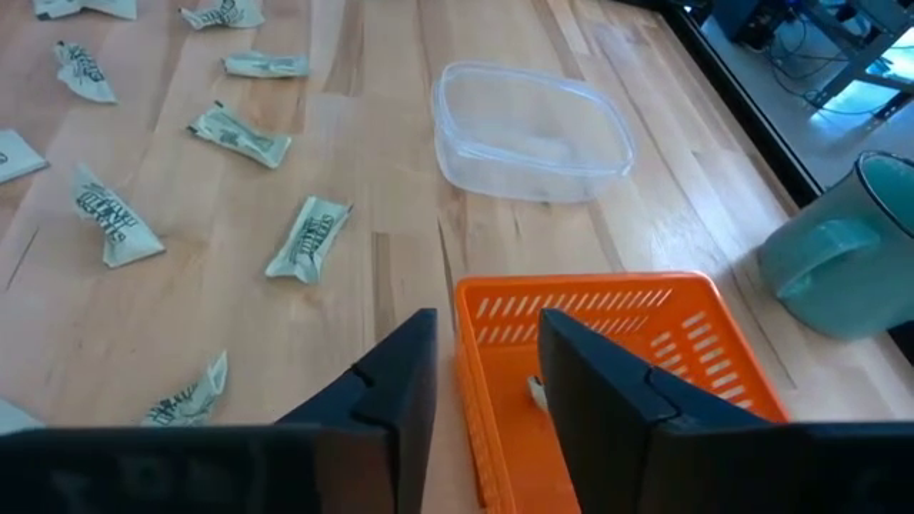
How far should you strafe to line up with the pale green-and-white packet seen at (132, 242)? [centimetres] Return JSON. Positive means right.
=> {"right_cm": -17}
Along the approach direction, how far is the pale green-and-white packet seen at (132, 242) past the fingertips? [centimetres] Return JSON.
=> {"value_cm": 12}
What is the forward (approach-axis) distance from the jaw tips to the teal cup seen at (836, 257)? [centimetres] Return JSON.
=> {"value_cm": 18}
How far in front of the tool tip does the orange basket seen at (659, 311) sit along the gripper's pointing direction, ignoring sideways offset? [centimetres] Return JSON.
=> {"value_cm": 15}
